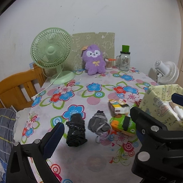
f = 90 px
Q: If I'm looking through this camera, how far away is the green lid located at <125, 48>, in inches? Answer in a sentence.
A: The z-distance from the camera to the green lid located at <125, 48> is 19.4 in.
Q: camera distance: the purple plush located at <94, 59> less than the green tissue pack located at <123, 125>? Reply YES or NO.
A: NO
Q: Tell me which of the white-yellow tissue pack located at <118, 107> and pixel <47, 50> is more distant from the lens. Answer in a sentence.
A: Between pixel <47, 50> and the white-yellow tissue pack located at <118, 107>, the one that lies farther from the camera is pixel <47, 50>.
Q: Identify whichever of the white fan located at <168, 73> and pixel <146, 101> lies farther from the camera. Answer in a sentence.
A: Of the white fan located at <168, 73> and pixel <146, 101>, the one farther from the camera is the white fan located at <168, 73>.
